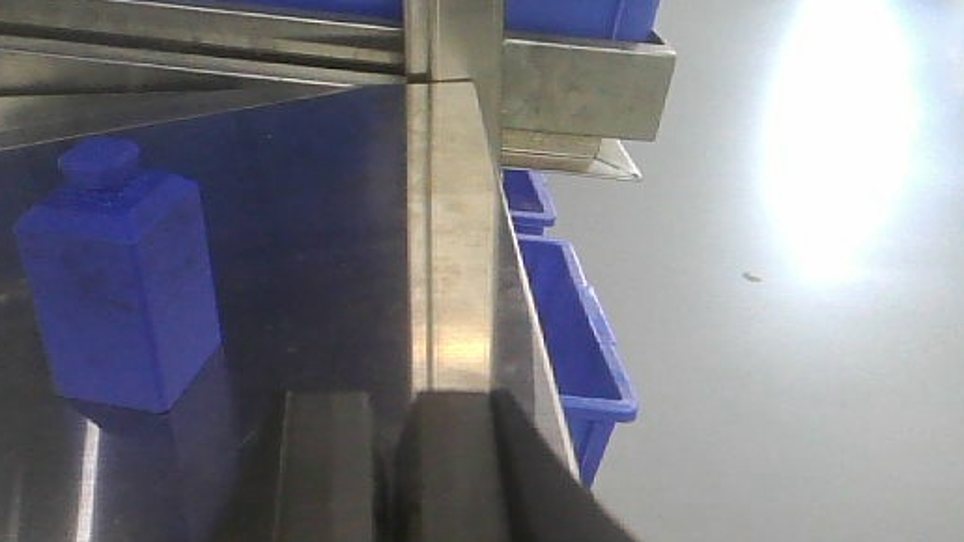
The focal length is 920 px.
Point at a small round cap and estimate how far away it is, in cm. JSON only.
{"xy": [103, 163], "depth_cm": 30.4}
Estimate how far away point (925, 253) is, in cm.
179.5
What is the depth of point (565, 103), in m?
0.656
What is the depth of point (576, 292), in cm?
109.6
